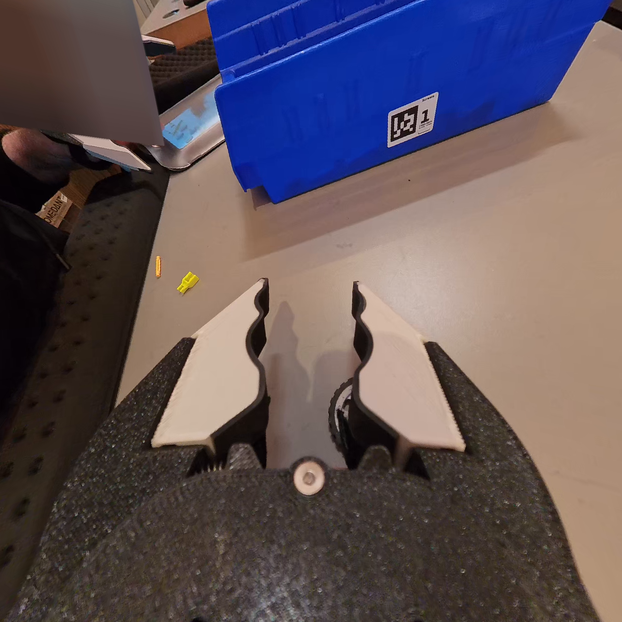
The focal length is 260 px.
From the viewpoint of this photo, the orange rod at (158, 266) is 25.5 centimetres away.
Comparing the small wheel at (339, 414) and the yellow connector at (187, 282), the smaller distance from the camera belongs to the small wheel.
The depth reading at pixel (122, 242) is 25.9 centimetres.
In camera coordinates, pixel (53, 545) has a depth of 4.5 centimetres.
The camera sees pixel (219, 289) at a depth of 22.7 centimetres.
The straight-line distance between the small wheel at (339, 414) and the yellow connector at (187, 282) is 17.1 centimetres.
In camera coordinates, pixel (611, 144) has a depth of 19.9 centimetres.
